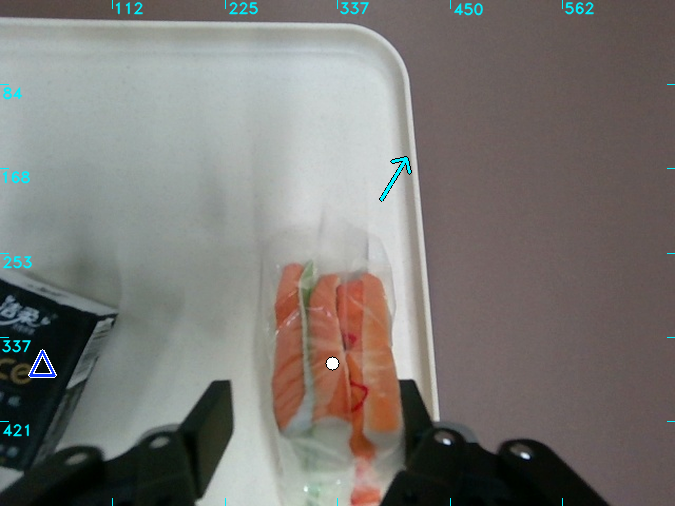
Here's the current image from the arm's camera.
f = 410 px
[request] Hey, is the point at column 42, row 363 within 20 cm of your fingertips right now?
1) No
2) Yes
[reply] 2) Yes
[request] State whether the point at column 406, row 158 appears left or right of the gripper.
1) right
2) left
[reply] 1) right
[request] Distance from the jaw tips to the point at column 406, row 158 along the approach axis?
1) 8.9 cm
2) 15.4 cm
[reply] 1) 8.9 cm
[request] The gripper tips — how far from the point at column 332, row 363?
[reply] 1.4 cm.
